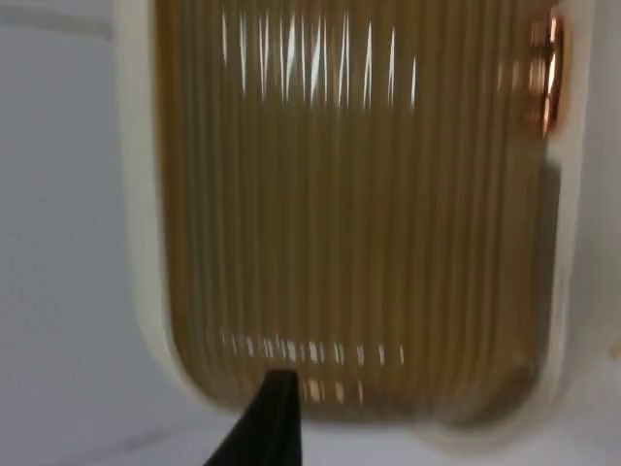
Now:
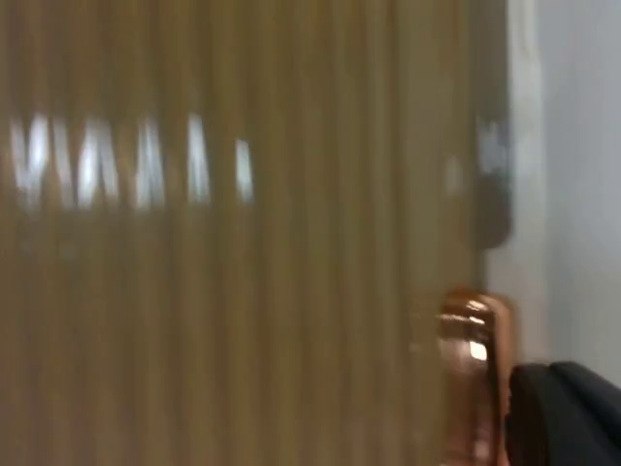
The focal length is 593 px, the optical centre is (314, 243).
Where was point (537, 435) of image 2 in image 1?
on the gripper
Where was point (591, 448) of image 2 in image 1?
on the gripper
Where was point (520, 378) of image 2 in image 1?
on the gripper
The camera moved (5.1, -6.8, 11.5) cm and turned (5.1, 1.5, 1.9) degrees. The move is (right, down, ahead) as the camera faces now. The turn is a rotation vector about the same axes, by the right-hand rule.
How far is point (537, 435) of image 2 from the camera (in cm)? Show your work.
In image 1: it moves with the camera, so can't triangulate
Depth ≈ 9.9 cm
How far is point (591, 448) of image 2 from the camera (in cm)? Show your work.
In image 1: it moves with the camera, so can't triangulate
Depth ≈ 8.5 cm
